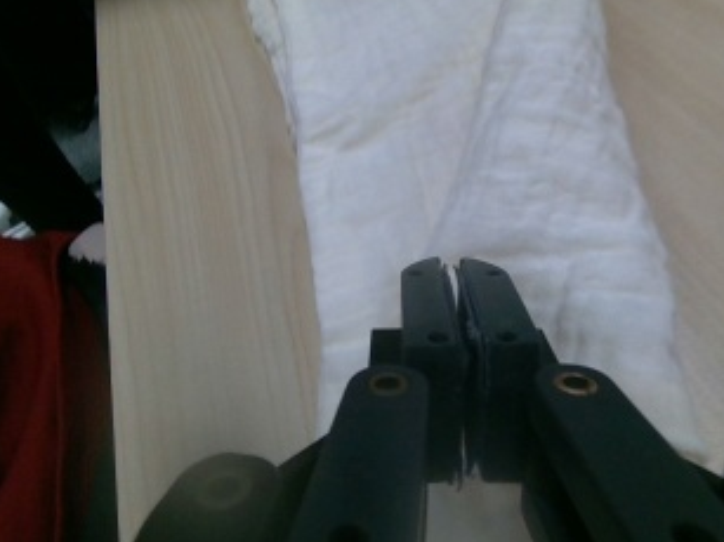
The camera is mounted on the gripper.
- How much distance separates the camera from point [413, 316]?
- about 8.1 centimeters
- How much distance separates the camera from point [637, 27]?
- about 16.4 centimeters
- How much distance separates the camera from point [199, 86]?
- about 23.6 centimeters
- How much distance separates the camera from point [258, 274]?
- about 16.4 centimeters
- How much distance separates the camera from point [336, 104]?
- about 18.9 centimeters
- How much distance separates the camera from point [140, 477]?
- about 14.1 centimeters
